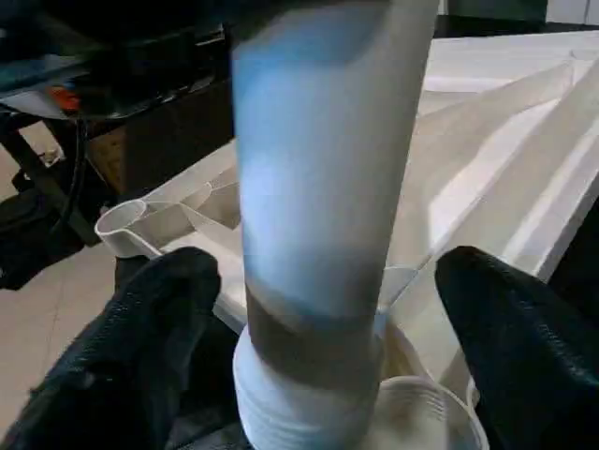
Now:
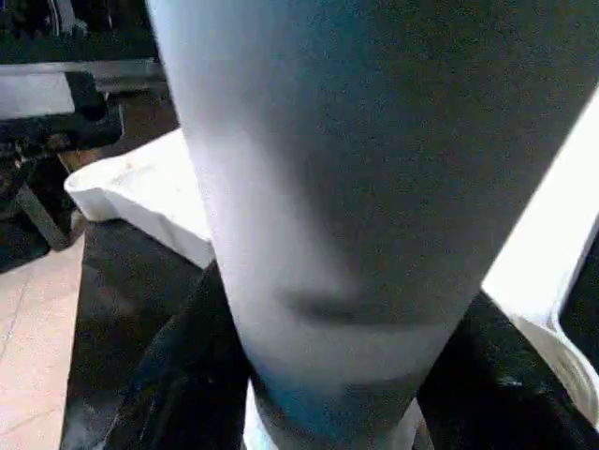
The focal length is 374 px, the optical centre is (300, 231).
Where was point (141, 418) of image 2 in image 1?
on the gripper
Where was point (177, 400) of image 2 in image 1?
out of view
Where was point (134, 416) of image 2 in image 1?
on the gripper
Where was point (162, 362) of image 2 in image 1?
on the gripper
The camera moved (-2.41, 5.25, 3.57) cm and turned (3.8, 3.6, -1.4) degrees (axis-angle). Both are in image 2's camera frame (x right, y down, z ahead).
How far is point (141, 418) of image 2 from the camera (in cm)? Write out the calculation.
In image 1: it moves with the camera, so can't triangulate
Estimated depth ≈ 6.0 cm
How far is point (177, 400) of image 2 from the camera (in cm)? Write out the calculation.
In image 1: out of view, so can't triangulate
Estimated depth ≈ 6.4 cm
